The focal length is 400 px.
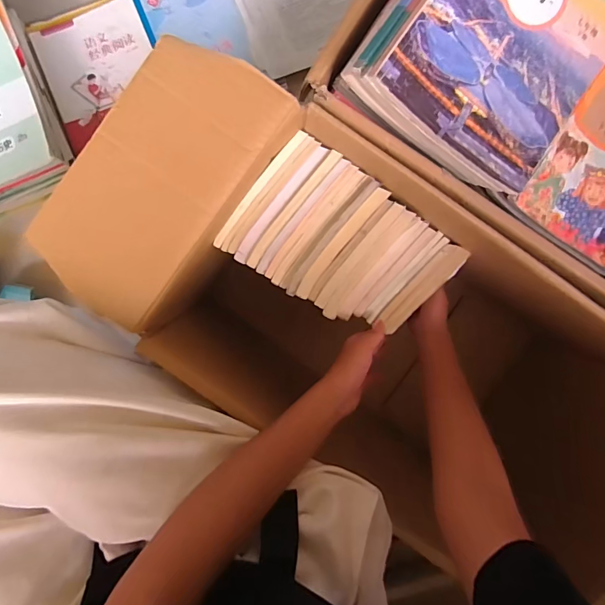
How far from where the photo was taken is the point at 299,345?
691 millimetres

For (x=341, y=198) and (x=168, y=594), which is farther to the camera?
(x=341, y=198)

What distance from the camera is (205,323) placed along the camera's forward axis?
676 millimetres

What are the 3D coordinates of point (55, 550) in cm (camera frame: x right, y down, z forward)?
(-23.0, 22.4, 39.5)

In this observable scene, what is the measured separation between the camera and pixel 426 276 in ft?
1.665

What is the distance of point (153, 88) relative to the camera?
35.1 centimetres

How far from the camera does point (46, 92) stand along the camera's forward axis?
59.3cm

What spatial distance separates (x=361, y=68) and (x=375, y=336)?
291 mm

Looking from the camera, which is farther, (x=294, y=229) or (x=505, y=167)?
(x=294, y=229)

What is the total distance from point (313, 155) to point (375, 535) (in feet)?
1.268

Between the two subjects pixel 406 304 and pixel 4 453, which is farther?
pixel 406 304

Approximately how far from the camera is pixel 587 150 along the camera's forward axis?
427 millimetres

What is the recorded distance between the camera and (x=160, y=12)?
0.597 meters

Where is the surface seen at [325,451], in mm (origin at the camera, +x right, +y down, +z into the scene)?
(34, 235, 693)

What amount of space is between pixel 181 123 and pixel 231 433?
305 millimetres

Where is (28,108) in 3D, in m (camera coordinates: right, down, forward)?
(-0.396, -0.280, 0.518)

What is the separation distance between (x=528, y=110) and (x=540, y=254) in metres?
0.147

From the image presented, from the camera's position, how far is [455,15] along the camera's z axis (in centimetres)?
33.3

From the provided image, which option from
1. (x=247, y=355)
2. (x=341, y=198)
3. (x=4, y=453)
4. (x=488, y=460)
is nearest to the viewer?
(x=4, y=453)

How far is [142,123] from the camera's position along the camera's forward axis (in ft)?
1.168

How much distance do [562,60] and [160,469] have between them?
0.541 metres

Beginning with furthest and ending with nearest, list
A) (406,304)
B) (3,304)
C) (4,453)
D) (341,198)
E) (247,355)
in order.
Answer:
(247,355)
(406,304)
(341,198)
(3,304)
(4,453)

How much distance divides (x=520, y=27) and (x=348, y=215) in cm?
24.8
